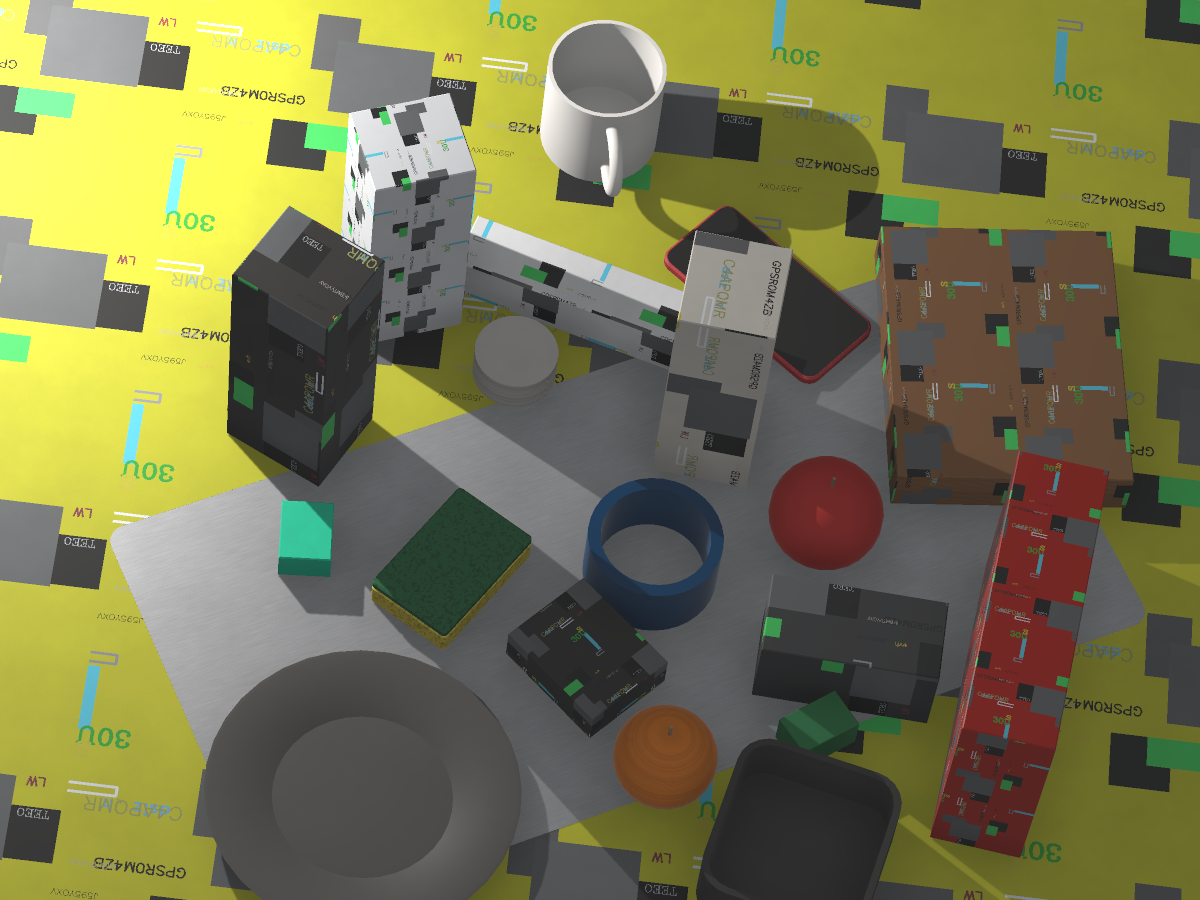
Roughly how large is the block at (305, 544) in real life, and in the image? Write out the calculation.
Real span ≈ 5.1 cm
Edge pixels: (304, 575), (307, 502)
Span in the image = sqrt((307 - 304)^2 + (575 - 502)^2) = 73 px
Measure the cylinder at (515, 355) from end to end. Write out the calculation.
Real span ≈ 6.5 cm
Edge pixels: (515, 316), (515, 406)
Span in the image = 406 - 316 = 90 px
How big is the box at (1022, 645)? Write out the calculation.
Real span ≈ 26.6 cm
Edge pixels: (981, 848), (1061, 460)
Span in the image = sqrt((1061 - 981)^2 + (848 - 460)^2) = 396 px
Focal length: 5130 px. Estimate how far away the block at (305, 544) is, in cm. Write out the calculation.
Distance from the camera = focal length * real span / span in the image = 5130 * 5.1 / 73 = 358.4 cm
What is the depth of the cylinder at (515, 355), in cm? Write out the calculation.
Distance from the camera = focal length * real span / span in the image = 5130 * 6.5 / 90 = 370.5 cm
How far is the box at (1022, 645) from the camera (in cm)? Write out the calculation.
Distance from the camera = focal length * real span / span in the image = 5130 * 26.6 / 396 = 344.6 cm
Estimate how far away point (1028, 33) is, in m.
3.818
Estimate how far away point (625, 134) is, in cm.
367.1
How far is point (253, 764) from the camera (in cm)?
343.9
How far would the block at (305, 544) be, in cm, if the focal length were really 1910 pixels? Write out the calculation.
Distance from the camera = focal length * real span / span in the image = 1910 * 5.1 / 73 = 133.4 cm
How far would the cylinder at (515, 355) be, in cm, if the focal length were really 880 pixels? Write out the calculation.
Distance from the camera = focal length * real span / span in the image = 880 * 6.5 / 90 = 63.6 cm
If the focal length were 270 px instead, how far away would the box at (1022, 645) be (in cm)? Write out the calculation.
Distance from the camera = focal length * real span / span in the image = 270 * 26.6 / 396 = 18.1 cm
